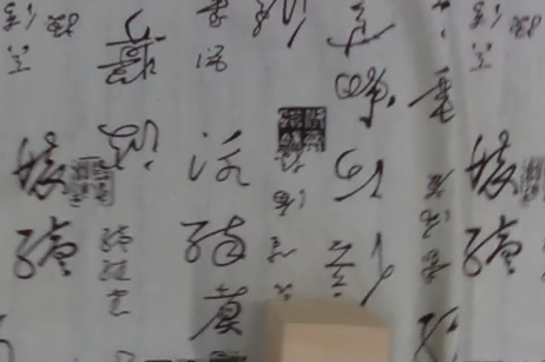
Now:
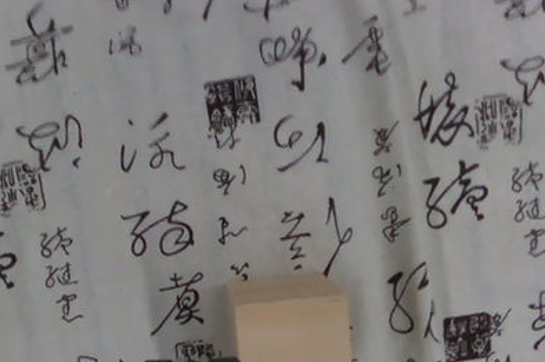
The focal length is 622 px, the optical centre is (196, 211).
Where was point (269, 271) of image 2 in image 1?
[310, 294]
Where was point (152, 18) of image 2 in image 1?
[241, 39]
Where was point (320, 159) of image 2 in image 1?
[374, 195]
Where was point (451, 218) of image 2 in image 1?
[485, 269]
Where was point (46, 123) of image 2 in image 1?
[127, 124]
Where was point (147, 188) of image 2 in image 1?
[210, 199]
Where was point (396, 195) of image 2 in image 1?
[439, 239]
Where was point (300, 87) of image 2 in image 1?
[367, 124]
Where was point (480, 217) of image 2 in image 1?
[511, 271]
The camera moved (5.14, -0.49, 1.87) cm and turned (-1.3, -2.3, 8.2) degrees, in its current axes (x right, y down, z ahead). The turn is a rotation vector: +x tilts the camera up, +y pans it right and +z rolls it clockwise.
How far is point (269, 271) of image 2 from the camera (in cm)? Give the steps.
Same point in image 1: (310, 294)
Lens distortion: small
Corrected for the turn = (310, 294) rotated by (1.3, 2.3, -8.2) degrees = (345, 261)
Disparity in x = 345 - 269 = 76 px
Pixels from centre = 345 - 196 = 149 px
Depth = (focal length * move right - pixels from centre * move ahead) / disparity = (622 * 5.14 - 149 * 1.87) / 76 = (3197.08 - 278.63) / 76 = 2918.45 / 76 = 38.4 cm
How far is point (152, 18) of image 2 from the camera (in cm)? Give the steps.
Same point in image 1: (241, 39)
Lens distortion: small
Corrected for the turn = (241, 39) rotated by (1.3, 2.3, -8.2) degrees = (240, 17)
Disparity in x = 240 - 152 = 88 px
Pixels from centre = 240 - 196 = 44 px
Depth = (focal length * move right - pixels from centre * move ahead) / disparity = (622 * 5.14 - 44 * 1.87) / 88 = (3197.08 - 82.28) / 88 = 3114.8 / 88 = 35.4 cm
